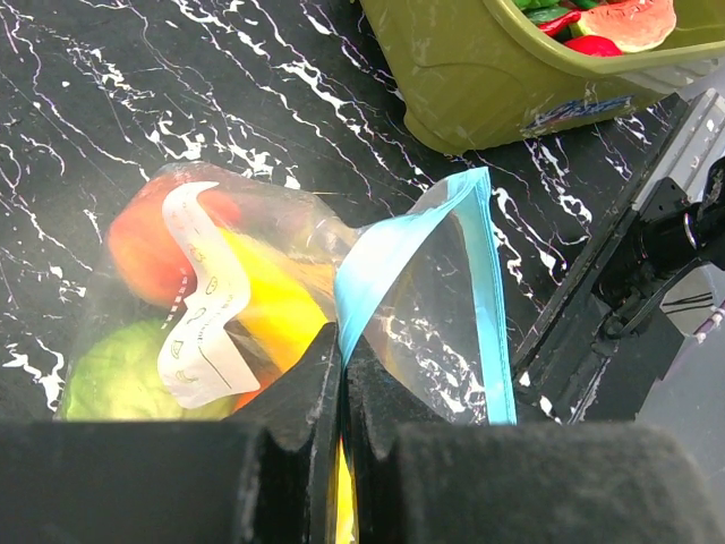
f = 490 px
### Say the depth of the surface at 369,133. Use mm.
447mm

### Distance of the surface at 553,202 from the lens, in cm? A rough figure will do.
51cm

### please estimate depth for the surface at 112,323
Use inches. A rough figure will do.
13in

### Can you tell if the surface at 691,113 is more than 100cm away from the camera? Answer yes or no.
No

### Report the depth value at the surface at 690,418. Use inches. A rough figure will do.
19in

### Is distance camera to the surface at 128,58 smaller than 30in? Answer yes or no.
Yes

